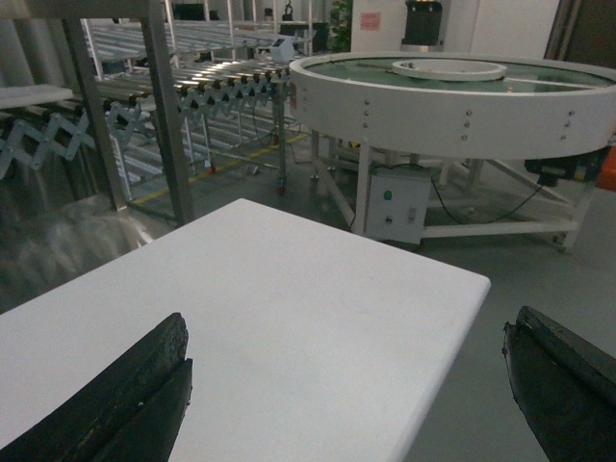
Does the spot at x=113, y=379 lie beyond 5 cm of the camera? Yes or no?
Yes.
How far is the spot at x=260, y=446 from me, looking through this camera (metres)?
0.345
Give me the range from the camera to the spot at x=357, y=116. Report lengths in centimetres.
164.0
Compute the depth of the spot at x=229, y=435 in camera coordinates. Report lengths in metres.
0.354
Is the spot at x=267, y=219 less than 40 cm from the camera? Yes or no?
No.
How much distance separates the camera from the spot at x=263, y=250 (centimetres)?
64.6
